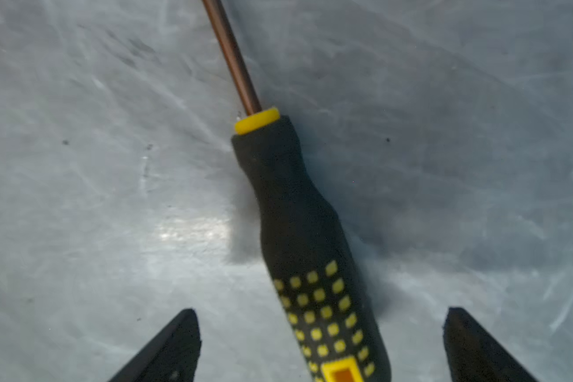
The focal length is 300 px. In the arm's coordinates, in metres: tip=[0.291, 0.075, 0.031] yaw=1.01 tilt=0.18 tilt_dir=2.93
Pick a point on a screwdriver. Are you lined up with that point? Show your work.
Screwdriver: pixel (318, 282)
Spot straight below the gripper: (318, 324)
Gap right in the image ≈ 0.000 m
Gap up in the image ≈ 0.018 m
Image right, in the arm's axes = (cos(yaw), sin(yaw)) = (cos(1.01), sin(1.01)) = (0.532, 0.847)
Image up, in the arm's axes = (-sin(yaw), cos(yaw)) = (-0.847, 0.532)
Move = gap right × image right + gap up × image up = 0.000 × (0.532, 0.847) + 0.018 × (-0.847, 0.532) = (-0.015, 0.010) m
New position = tip + move = (0.291, 0.075) + (-0.015, 0.010) = (0.276, 0.085) m
Length of the move = √((-0.015)² + 0.010²) = 0.018 m
Lined up (within 0.02 m)? 0.018 < 0.02, so yes
